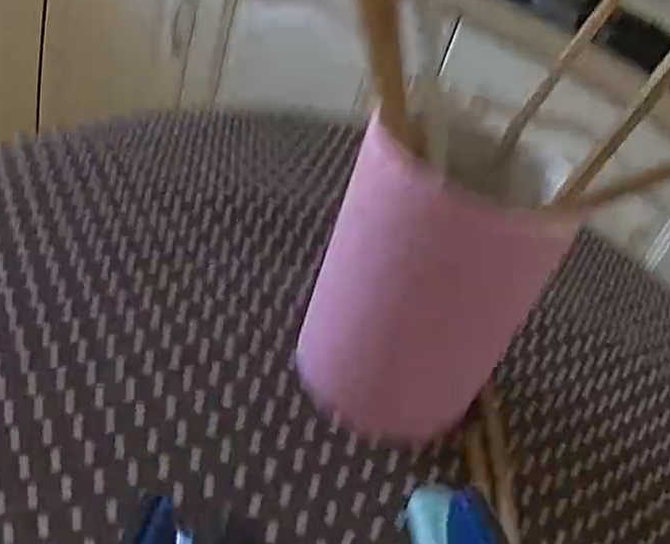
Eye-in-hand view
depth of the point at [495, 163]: 0.24 m
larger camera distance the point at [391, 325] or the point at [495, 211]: The point at [391, 325]
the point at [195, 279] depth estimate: 0.30 m
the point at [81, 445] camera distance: 0.21 m
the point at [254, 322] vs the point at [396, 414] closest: The point at [396, 414]
